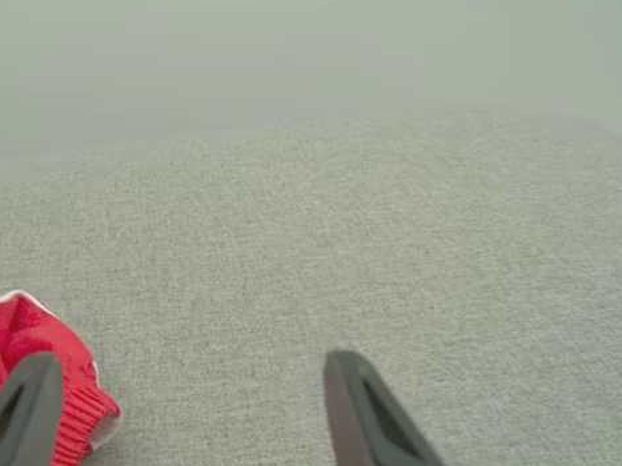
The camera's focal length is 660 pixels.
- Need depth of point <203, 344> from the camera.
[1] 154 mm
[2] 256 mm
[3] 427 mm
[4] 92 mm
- 2
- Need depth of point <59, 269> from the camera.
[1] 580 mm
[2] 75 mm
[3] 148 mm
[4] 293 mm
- 4
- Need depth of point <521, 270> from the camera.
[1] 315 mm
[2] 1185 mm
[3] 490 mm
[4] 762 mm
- 1
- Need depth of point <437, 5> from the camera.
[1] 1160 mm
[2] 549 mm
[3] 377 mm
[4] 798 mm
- 4
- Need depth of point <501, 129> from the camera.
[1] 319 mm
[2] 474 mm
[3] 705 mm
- 2
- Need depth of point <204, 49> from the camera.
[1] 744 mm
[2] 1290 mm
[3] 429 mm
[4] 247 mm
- 1
